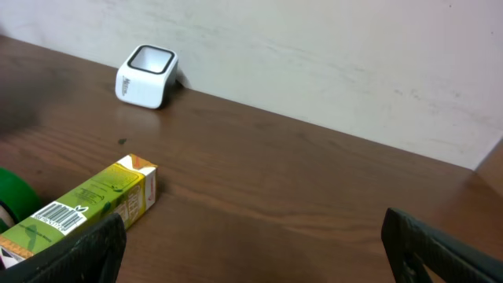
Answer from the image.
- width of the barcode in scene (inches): 0.7
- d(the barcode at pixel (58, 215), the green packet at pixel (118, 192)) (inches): 1.8
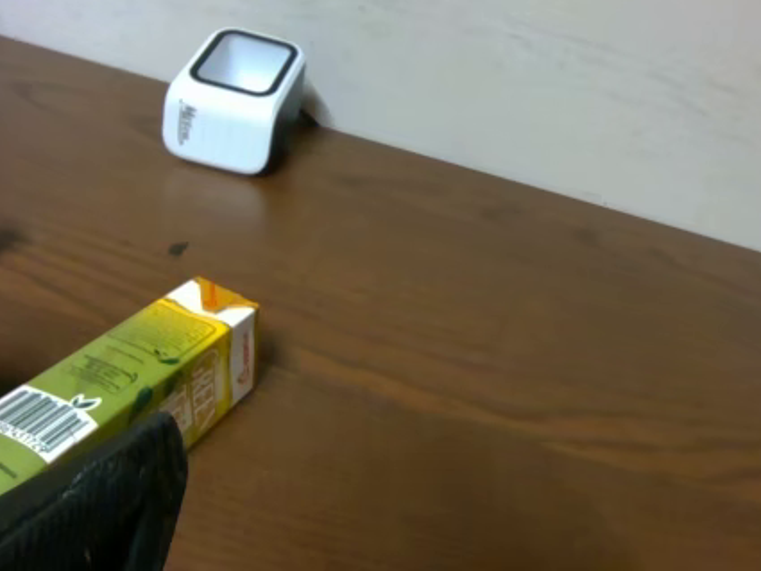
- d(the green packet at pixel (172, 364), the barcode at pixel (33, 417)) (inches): 1.9
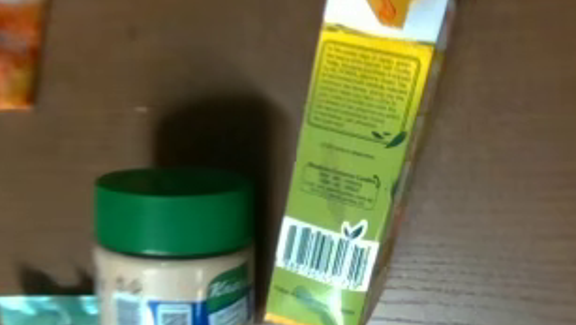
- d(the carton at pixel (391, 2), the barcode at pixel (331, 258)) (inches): 3.4
